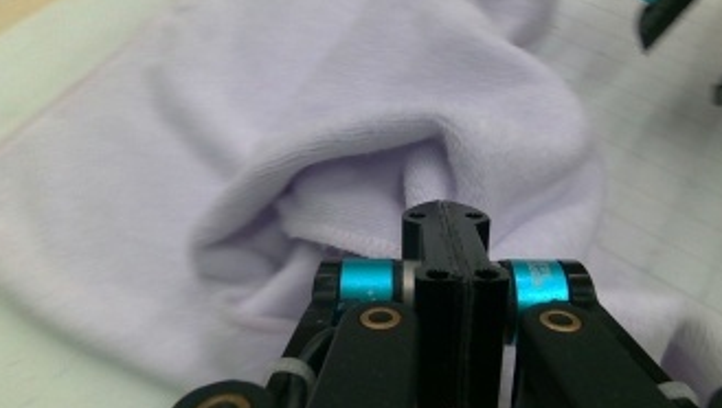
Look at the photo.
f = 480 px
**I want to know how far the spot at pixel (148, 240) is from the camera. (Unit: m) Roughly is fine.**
Approximately 0.22 m.

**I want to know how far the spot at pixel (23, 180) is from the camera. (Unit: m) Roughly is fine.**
Approximately 0.25 m.

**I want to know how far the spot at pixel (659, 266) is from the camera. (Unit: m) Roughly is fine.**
Approximately 0.20 m.

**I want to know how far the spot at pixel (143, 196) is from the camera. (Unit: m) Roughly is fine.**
Approximately 0.24 m.

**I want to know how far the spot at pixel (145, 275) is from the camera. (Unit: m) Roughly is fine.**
Approximately 0.21 m.

